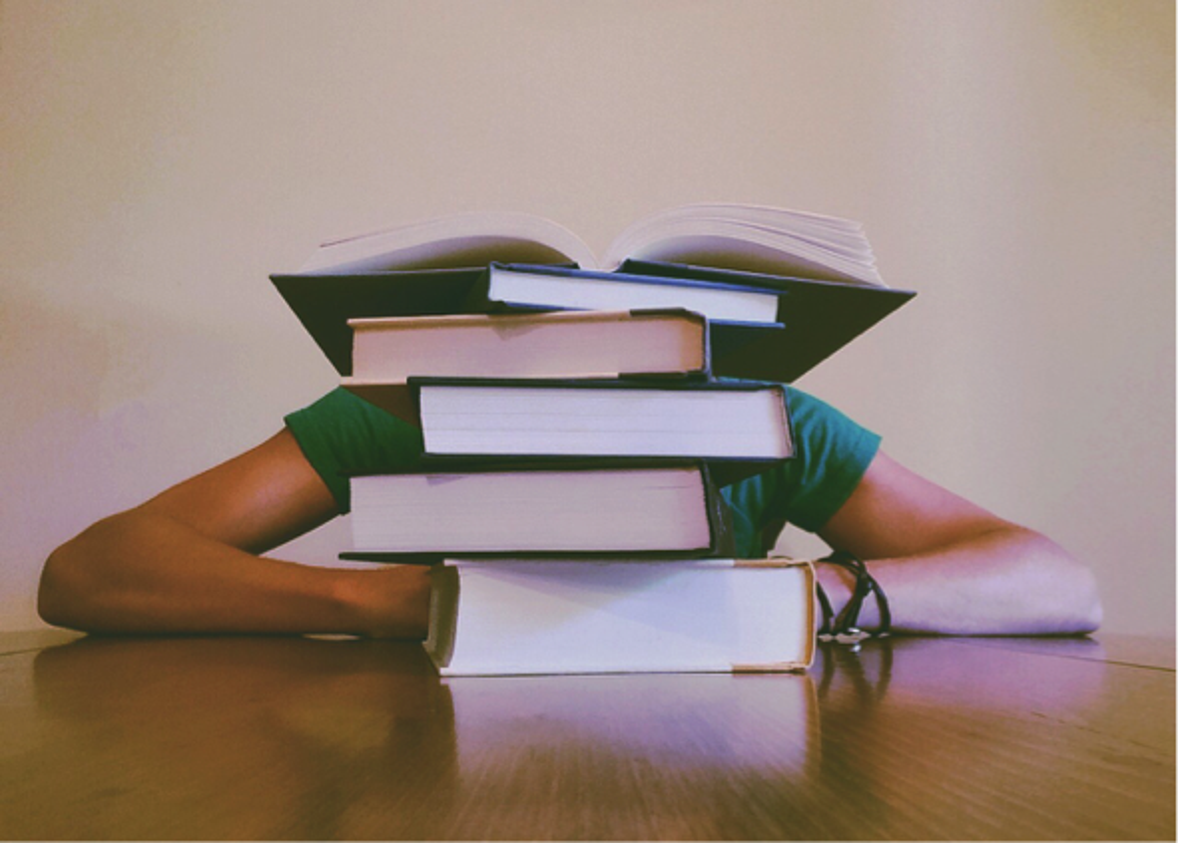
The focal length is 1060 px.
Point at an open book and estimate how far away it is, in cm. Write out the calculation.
Location: (634, 244)
Edges: (311, 256), (866, 244)
Apparent span = sqrt((866 - 311)^2 + (256 - 244)^2) = 555 px
Physical span ≈ 31.1 cm
Distance = focal length * physical span / apparent span = 1060 * 31.1 / 555 = 59.4 cm
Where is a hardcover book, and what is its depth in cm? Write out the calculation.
Location: (648, 248)
Edges: (272, 278), (911, 295)
Apparent span = sqrt((911 - 272)^2 + (295 - 278)^2) = 639 px
Physical span ≈ 36.4 cm
Distance = focal length * physical span / apparent span = 1060 * 36.4 / 639 = 60.4 cm
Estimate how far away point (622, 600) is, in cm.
57.4
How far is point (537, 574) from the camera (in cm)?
57.1
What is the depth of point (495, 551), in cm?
57.6
